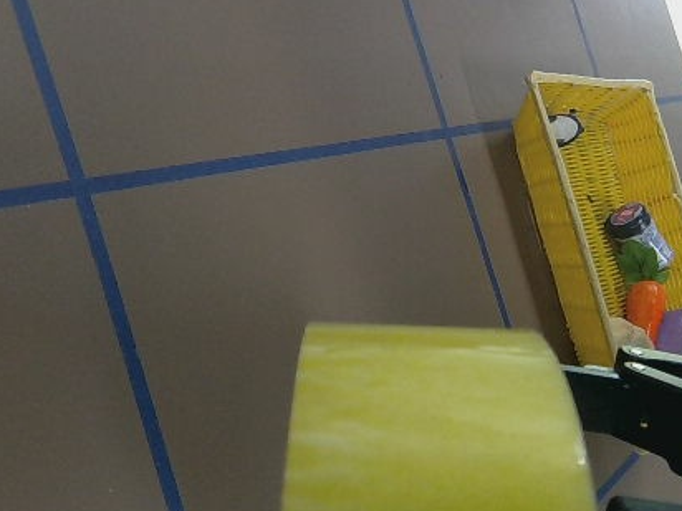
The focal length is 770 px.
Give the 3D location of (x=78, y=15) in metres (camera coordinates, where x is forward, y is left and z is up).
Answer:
(0.476, 0.162, 0.149)

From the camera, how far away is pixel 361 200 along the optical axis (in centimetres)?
62.9

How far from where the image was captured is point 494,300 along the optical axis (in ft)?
2.408

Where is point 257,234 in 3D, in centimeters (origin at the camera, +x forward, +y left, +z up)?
(54.2, 5.9, 1.5)

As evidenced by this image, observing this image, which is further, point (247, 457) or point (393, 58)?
point (393, 58)

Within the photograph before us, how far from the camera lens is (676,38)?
1.316m

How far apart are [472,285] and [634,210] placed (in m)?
0.313

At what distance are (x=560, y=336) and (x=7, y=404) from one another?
568 mm

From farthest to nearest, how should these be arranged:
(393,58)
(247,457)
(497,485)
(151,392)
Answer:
(393,58)
(247,457)
(151,392)
(497,485)

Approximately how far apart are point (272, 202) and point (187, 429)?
174 mm

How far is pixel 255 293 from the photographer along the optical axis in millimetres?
529

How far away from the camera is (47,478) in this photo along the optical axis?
0.404 meters

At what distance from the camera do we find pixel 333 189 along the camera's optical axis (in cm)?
60.8

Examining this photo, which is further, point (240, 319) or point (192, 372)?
point (240, 319)

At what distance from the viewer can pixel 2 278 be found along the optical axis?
41.0 cm

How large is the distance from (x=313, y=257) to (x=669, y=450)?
1.053 feet

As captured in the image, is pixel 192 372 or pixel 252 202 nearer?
pixel 192 372

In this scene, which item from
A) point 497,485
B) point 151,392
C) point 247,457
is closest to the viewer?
point 497,485

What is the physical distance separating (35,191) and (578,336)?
1.865 feet

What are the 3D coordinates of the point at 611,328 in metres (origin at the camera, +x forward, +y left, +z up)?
(0.789, -0.280, -0.075)

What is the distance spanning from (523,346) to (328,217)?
1.484 feet

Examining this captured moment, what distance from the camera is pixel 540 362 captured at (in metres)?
0.143

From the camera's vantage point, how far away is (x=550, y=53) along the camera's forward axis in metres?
0.942
